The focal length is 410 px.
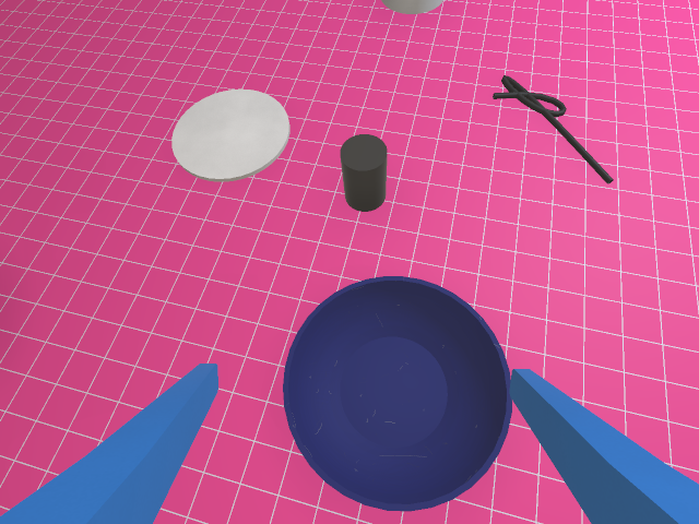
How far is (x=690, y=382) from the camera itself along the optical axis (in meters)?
0.250

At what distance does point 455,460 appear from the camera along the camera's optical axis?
222 millimetres

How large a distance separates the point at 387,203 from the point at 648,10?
34.2cm

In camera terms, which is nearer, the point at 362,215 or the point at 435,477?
the point at 435,477

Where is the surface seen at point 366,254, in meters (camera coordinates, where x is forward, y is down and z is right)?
(0.302, -0.005, 0.012)

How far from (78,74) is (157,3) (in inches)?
4.88

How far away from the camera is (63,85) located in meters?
0.404

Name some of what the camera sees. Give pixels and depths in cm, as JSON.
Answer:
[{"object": "bowl", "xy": [398, 393], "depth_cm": 25.3}, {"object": "coaster", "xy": [230, 135], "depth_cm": 35.6}, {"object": "cylinder", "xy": [364, 171], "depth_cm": 27.5}]

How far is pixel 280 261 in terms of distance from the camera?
0.304 m

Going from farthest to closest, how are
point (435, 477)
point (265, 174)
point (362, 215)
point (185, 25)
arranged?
point (185, 25), point (265, 174), point (362, 215), point (435, 477)

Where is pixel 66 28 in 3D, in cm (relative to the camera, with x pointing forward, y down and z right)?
(44.5, -25.3, -30.8)

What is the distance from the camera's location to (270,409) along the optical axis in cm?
25.7

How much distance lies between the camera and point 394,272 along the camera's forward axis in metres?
0.294

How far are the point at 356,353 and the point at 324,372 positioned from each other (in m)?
0.025

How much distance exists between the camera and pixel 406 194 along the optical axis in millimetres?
323

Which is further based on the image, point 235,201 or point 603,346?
point 235,201

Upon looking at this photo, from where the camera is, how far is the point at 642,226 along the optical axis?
299 mm

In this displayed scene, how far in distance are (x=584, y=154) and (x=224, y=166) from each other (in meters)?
0.291
